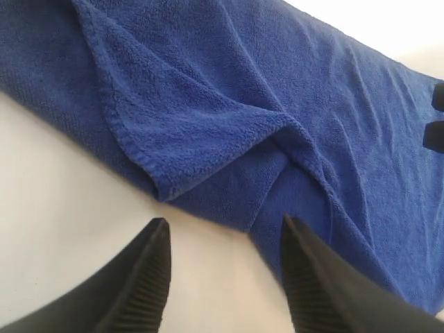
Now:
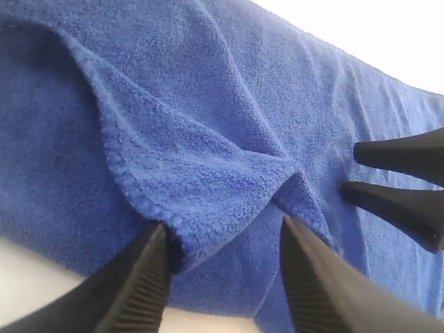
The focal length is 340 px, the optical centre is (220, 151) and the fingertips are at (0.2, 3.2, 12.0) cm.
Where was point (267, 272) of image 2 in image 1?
[260, 188]
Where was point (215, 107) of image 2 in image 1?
[217, 61]
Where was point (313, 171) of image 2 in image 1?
[311, 128]
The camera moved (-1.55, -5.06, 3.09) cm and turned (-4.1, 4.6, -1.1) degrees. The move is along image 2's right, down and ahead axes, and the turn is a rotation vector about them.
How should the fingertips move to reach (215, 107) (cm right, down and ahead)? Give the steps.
In image 1: (217, 61)
Lens distortion: small
Without the rotation = (217, 61) rotated by (4.1, -4.6, 1.1) degrees = (191, 34)
Disparity in y = 34 − 107 = -73 px
Pixels from centre = 34 − 151 = -117 px
Depth = (focal length × move down − pixels from centre × move ahead) / disparity = (340 × (-5.06) − (-117) × 3.09) / (-73) = (-1720.4 − (-361.53)) / (-73) = -1358.87 / (-73) = 18.6 cm
Right of the camera = (x − centre x) × depth / focal length = (215 − 220) × 18.6 / 340 = -0.3 cm
Down from the camera = (y − centre y) × depth / focal length = (107 − 151) × 18.6 / 340 = -2.4 cm
Offset = (right, down, depth) − fingertips = (-0.3, -2.4, 18.6) − (0.2, 3.2, 12.0) = (-0.5, -5.6, 6.6) cm
Between the fingers? no
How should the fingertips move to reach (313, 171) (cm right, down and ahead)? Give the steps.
In image 1: (311, 128)
Lens distortion: small
Without the rotation = (311, 128) rotated by (4.1, -4.6, 1.1) degrees = (283, 106)
Disparity in y = 106 − 171 = -65 px
Pixels from centre = 106 − 151 = -45 px
Depth = (focal length × move down − pixels from centre × move ahead) / disparity = (340 × (-5.06) − (-45) × 3.09) / (-65) = (-1720.4 − (-139.05)) / (-65) = -1581.35 / (-65) = 24.3 cm
Right of the camera = (x − centre x) × depth / focal length = (313 − 220) × 24.3 / 340 = 6.6 cm
Down from the camera = (y − centre y) × depth / focal length = (171 − 151) × 24.3 / 340 = 1.4 cm
Offset = (right, down, depth) − fingertips = (6.6, 1.4, 24.3) − (0.2, 3.2, 12.0) = (6.4, -1.8, 12.3) cm
Between the fingers? no
